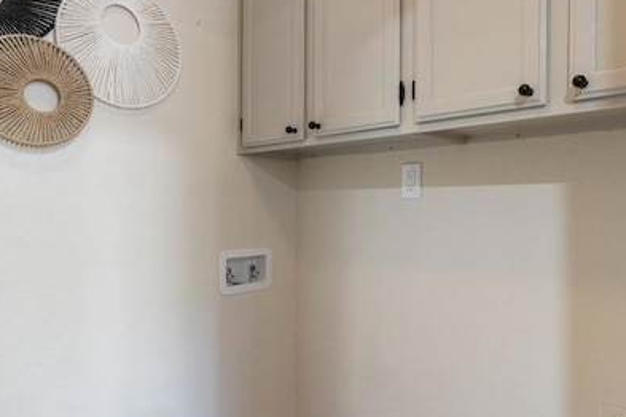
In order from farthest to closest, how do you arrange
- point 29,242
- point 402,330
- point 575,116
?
point 402,330, point 29,242, point 575,116

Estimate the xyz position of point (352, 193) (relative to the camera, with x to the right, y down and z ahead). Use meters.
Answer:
(0.16, -0.06, 1.91)

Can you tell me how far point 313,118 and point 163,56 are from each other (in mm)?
587

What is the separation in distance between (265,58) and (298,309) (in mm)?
1079

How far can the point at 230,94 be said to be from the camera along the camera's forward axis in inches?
76.9

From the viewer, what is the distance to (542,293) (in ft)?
4.59

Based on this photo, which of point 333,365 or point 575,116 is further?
point 333,365

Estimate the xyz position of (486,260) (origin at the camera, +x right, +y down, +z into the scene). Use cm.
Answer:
(56, 17, 152)

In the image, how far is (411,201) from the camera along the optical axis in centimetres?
172

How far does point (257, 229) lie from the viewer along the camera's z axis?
2.02 m

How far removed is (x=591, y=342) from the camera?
51.6 inches

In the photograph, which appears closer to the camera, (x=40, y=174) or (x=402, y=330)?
(x=40, y=174)

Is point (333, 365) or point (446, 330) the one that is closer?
point (446, 330)

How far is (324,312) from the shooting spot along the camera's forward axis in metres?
2.03

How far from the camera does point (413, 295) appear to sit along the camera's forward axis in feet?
5.63

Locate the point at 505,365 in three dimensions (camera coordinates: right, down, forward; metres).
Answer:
(0.60, 0.49, 1.47)

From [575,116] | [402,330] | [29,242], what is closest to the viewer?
[575,116]

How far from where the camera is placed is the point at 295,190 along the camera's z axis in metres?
2.16

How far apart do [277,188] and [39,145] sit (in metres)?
0.93

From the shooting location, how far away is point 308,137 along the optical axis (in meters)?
1.71

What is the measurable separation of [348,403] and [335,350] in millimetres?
212

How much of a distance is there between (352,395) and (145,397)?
786mm

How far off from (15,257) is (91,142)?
0.42m
